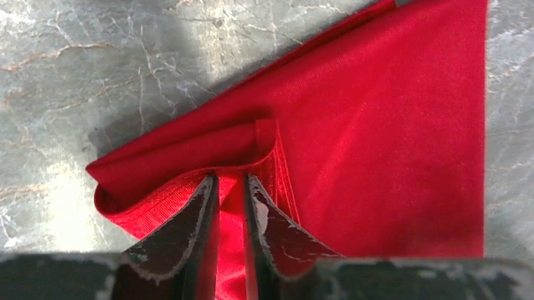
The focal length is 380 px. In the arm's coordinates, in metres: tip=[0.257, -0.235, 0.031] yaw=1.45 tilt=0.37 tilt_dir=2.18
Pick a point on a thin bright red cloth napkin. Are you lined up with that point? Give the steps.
Thin bright red cloth napkin: pixel (349, 124)
Spot straight below the gripper: (223, 167)
Offset right in the image: about 0.062 m
Offset up in the image: about 0.004 m
Image right, in the arm's axes = (cos(yaw), sin(yaw)) = (cos(1.45), sin(1.45)) = (0.121, 0.993)
Image up, in the arm's axes = (-sin(yaw), cos(yaw)) = (-0.993, 0.121)
Move = offset right * image right + offset up * image up = 0.062 * (0.121, 0.993) + 0.004 * (-0.993, 0.121) = (0.004, 0.062) m
Target = tip + move = (0.257, -0.235) + (0.004, 0.062) = (0.261, -0.173) m
Length of the move = sqrt(0.004^2 + 0.062^2) = 0.062 m
Lined up (within 0.02 m)? 0.062 >= 0.02, so no
